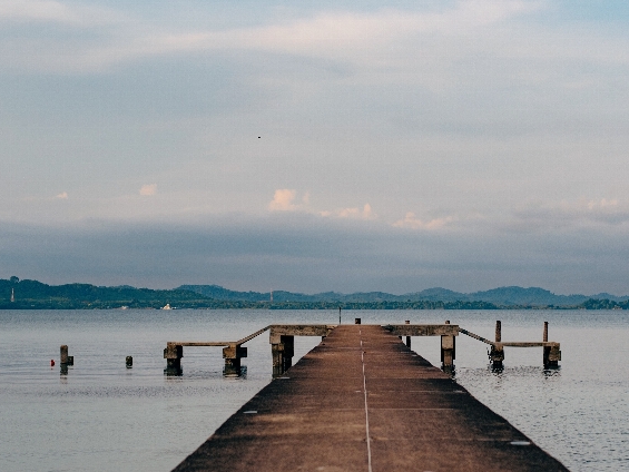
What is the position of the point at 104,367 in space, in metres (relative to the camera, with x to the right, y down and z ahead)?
(-13.11, 8.26, 57.58)

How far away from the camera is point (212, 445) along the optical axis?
1417 centimetres

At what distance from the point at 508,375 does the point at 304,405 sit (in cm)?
3493

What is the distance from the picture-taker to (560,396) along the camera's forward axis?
39.5 m

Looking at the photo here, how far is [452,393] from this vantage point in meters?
21.2

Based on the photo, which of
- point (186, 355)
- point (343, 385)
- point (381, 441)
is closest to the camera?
point (381, 441)

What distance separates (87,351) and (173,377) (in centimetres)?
3022

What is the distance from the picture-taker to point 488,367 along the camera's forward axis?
189 ft

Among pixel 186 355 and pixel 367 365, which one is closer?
pixel 367 365

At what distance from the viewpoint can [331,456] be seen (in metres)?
13.1

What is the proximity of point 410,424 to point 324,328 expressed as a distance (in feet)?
110

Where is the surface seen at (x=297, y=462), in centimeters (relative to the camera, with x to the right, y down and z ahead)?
(-23, 315, 1272)

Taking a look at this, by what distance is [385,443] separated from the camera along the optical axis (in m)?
14.2

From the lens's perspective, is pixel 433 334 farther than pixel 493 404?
Yes

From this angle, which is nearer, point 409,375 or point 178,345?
point 409,375

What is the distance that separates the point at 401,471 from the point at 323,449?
1.93 metres

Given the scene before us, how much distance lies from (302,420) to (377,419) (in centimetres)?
140

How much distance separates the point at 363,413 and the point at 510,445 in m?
4.02

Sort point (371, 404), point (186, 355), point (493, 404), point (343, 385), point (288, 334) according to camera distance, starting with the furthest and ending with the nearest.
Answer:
point (186, 355), point (288, 334), point (493, 404), point (343, 385), point (371, 404)

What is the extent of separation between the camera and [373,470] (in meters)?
12.1

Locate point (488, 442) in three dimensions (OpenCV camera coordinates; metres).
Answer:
(2.78, 3.31, 14.53)

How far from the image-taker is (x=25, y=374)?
5188 centimetres

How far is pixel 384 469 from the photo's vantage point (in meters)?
12.2
